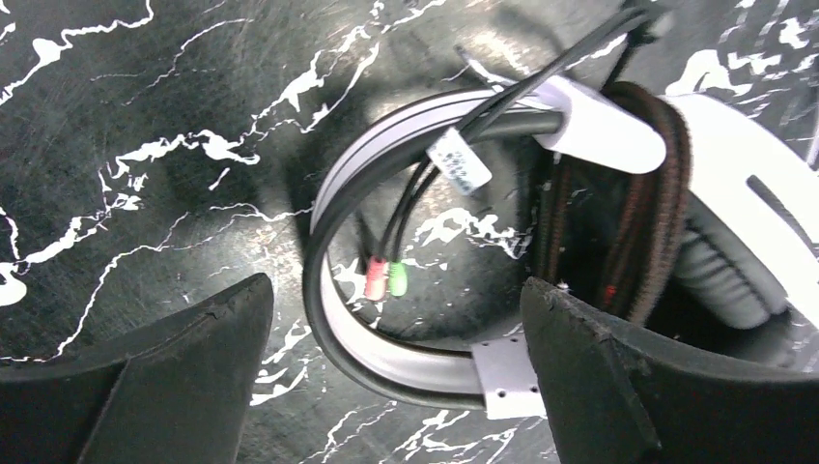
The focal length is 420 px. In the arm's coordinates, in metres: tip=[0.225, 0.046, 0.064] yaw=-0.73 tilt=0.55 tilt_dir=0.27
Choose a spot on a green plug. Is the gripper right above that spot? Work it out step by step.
Green plug: pixel (396, 266)
Spot straight below the gripper: (361, 231)
Error right in the image ≈ 0.013 m
Error up in the image ≈ -0.014 m
Image right, in the arm's axes = (cos(yaw), sin(yaw)) = (cos(-0.73), sin(-0.73)) = (0.745, -0.667)
Image up, in the arm's axes = (-sin(yaw), cos(yaw)) = (0.667, 0.745)
Move = error right × image right + error up × image up = 0.013 × (0.745, -0.667) + (-0.014) × (0.667, 0.745) = (0.000, -0.019) m
Target = tip + move = (0.225, 0.046) + (0.000, -0.019) = (0.225, 0.027) m
Distance to move = √(0.000² + (-0.019)²) = 0.019 m
Lined up (within 0.02 m)? 0.019 < 0.02, so yes
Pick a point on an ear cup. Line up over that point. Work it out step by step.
Ear cup: pixel (720, 273)
Spot straight below the gripper: (361, 231)
Error right in the image ≈ 0.102 m
Error up in the image ≈ 0.009 m, after correcting for the viewing angle (in raw pixels, the point is below the landing spot)
Image right, in the arm's axes = (cos(yaw), sin(yaw)) = (cos(-0.73), sin(-0.73)) = (0.745, -0.667)
Image up, in the arm's axes = (-sin(yaw), cos(yaw)) = (0.667, 0.745)
Move = error right × image right + error up × image up = 0.102 × (0.745, -0.667) + 0.009 × (0.667, 0.745) = (0.082, -0.061) m
Target = tip + move = (0.225, 0.046) + (0.082, -0.061) = (0.307, -0.015) m
Distance to move = √(0.082² + (-0.061)²) = 0.102 m
Lined up already (within 0.02 m)? 0.102 ≥ 0.02, so no
